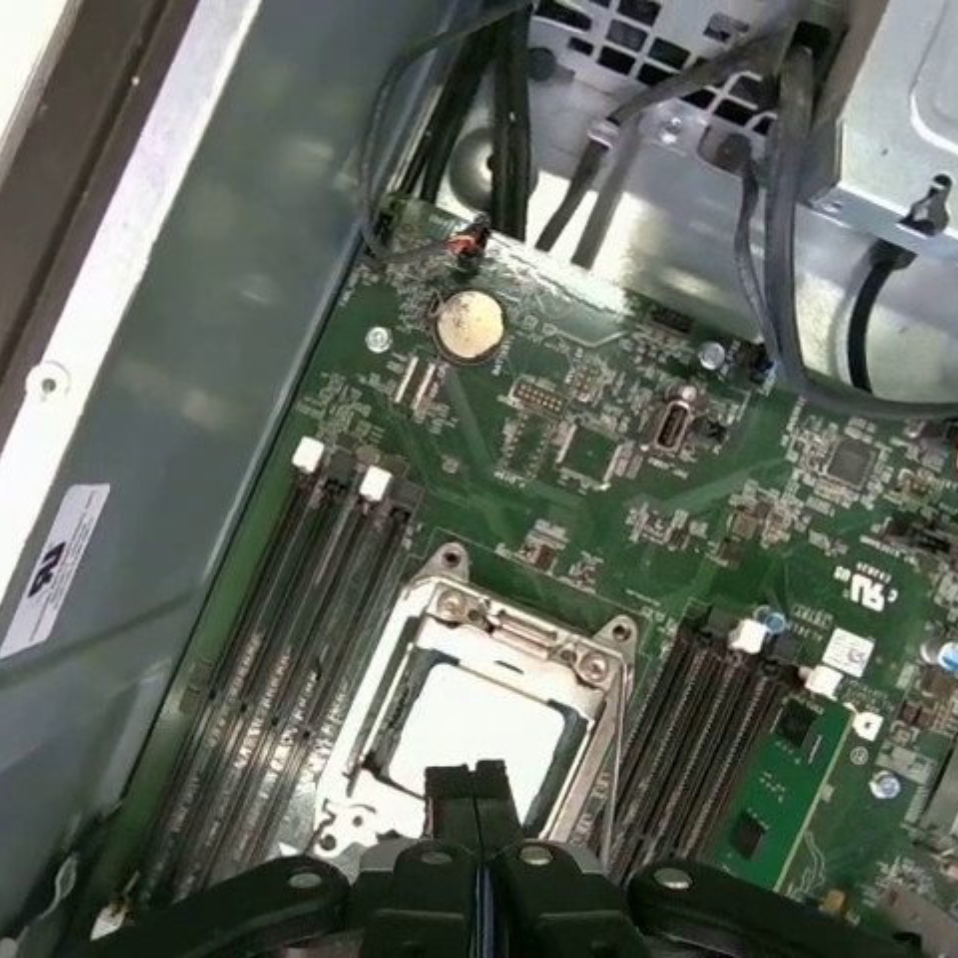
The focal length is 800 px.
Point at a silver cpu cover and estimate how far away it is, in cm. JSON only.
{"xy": [474, 677], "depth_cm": 23.1}
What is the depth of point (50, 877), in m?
0.214
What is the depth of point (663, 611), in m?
0.239
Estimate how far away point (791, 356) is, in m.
0.210
